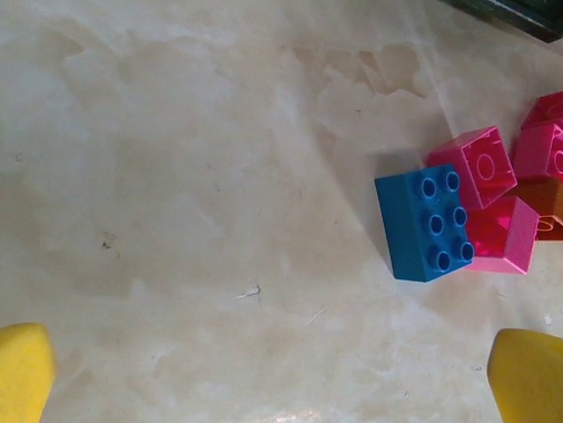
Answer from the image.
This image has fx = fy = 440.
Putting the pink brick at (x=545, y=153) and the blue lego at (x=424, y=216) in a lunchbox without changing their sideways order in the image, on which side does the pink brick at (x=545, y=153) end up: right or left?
right
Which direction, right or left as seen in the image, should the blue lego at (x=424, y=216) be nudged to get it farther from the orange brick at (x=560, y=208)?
left
